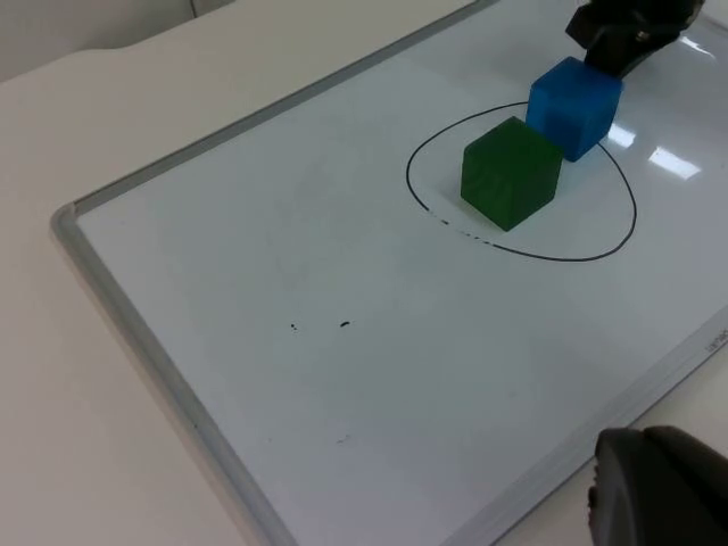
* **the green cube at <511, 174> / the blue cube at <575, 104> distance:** 8 cm
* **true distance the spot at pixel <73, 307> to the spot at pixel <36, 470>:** 12 cm
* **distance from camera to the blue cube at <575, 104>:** 50 cm
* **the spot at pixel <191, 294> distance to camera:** 49 cm
